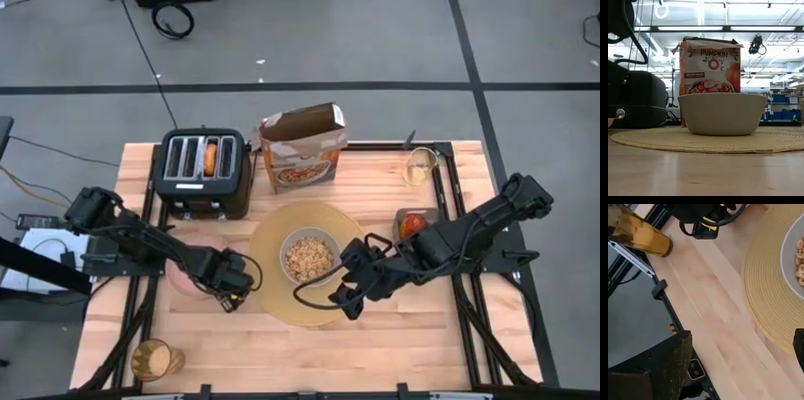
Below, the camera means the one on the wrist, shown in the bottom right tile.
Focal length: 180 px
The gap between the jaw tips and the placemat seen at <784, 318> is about 243 mm.
